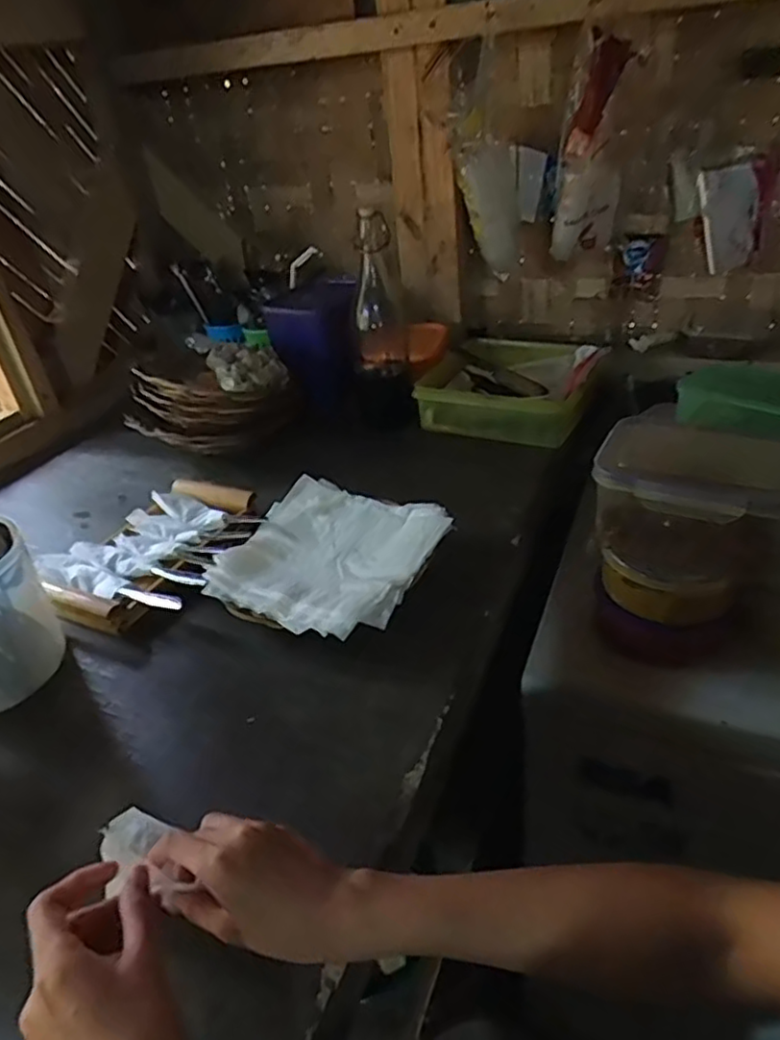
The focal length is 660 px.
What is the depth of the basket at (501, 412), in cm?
103.3
